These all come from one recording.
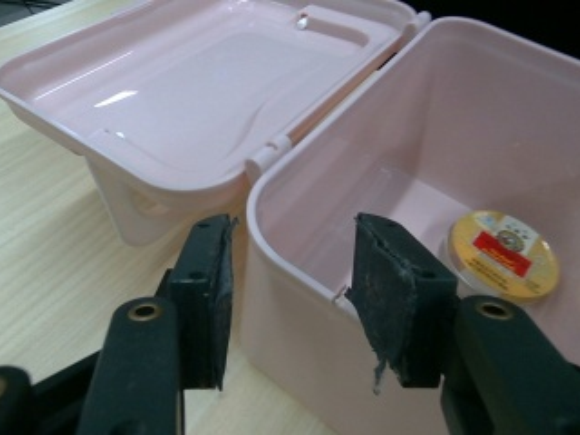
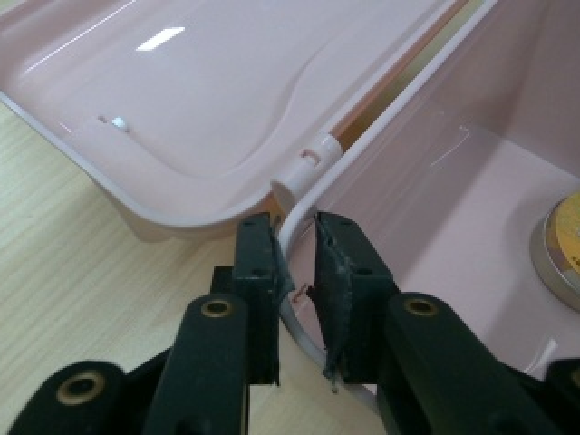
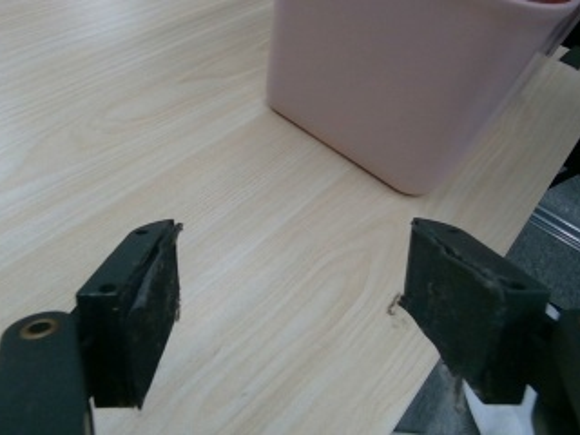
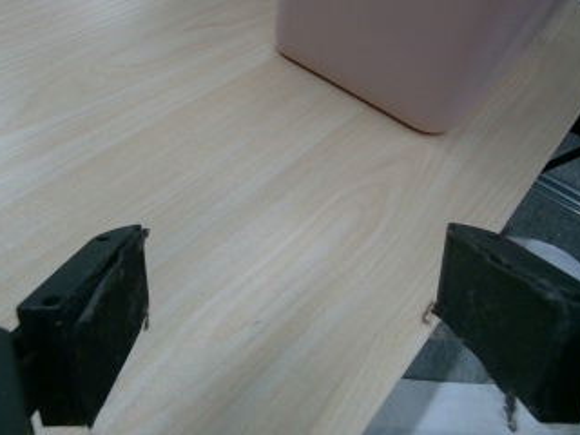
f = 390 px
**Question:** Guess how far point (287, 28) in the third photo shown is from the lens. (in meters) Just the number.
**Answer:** 0.248

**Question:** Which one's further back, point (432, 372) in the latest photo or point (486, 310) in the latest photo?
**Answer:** point (432, 372) in the latest photo

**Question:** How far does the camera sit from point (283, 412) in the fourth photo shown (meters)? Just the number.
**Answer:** 0.148

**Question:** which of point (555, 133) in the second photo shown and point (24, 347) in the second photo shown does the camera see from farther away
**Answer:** point (555, 133) in the second photo shown

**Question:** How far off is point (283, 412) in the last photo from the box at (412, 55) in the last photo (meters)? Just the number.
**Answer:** 0.195

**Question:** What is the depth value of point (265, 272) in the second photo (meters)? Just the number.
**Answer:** 0.080

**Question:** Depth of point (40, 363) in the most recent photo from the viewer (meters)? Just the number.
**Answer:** 0.063

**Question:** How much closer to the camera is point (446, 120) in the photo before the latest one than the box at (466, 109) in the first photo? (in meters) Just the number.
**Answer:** 0.061

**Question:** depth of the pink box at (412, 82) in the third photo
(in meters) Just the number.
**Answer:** 0.214

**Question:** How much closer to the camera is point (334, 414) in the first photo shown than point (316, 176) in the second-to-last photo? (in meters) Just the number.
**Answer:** 0.070

